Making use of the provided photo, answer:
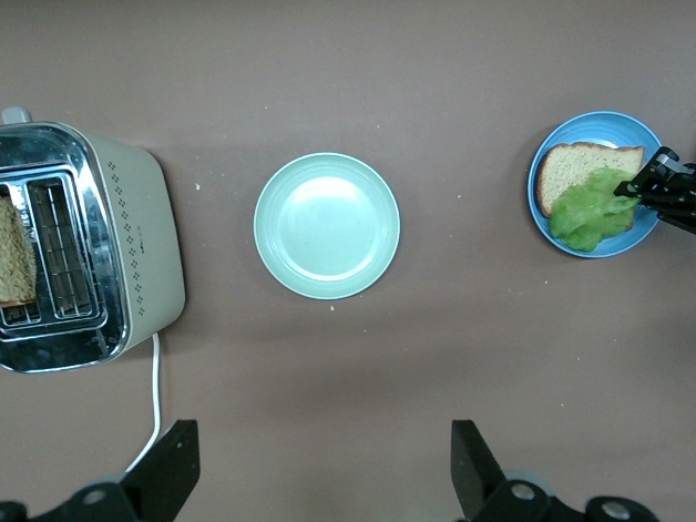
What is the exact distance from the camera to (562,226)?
585mm

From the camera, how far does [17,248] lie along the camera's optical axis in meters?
0.43

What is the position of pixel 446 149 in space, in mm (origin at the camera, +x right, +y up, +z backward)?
(138, 157, -602)

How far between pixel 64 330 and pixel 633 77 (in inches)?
30.69

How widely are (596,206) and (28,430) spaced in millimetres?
884

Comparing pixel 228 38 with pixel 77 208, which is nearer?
pixel 77 208

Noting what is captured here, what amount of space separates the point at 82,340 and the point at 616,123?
0.72 meters

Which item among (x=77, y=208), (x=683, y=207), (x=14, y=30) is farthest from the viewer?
(x=14, y=30)

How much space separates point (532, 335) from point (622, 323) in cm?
13.8

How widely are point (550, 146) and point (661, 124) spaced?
167 millimetres

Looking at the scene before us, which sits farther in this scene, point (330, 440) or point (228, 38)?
point (330, 440)

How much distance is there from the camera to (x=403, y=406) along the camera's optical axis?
644 millimetres

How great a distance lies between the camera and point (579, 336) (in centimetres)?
63.4

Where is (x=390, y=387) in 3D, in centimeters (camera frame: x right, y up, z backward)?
(6.4, -18.9, -64.1)

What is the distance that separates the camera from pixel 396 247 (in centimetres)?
59.6

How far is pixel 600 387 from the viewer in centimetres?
64.4

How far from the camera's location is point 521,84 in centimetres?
59.4

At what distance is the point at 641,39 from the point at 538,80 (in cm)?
15.2

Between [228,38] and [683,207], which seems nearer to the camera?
[683,207]

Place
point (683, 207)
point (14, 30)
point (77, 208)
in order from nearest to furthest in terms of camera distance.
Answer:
point (77, 208)
point (683, 207)
point (14, 30)

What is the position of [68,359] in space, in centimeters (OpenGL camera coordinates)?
(-29.0, -10.2, -44.4)

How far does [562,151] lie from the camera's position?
0.58m

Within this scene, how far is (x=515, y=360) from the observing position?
2.092ft
